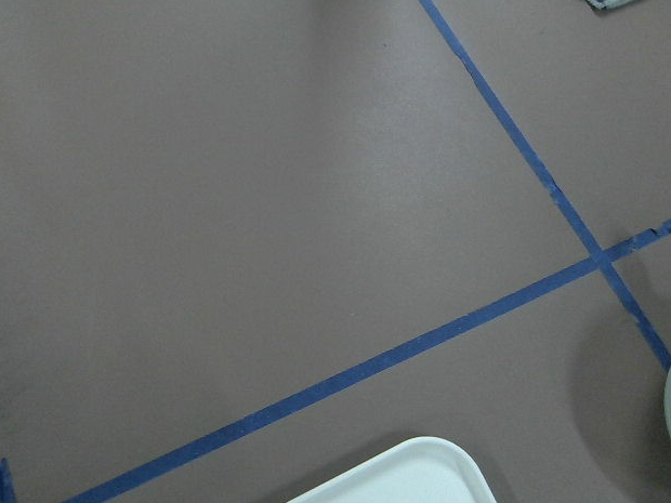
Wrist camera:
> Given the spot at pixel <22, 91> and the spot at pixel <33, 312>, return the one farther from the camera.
the spot at pixel <22, 91>
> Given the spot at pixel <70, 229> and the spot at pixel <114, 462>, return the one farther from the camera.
the spot at pixel <70, 229>
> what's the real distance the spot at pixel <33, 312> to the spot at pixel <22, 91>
17 centimeters
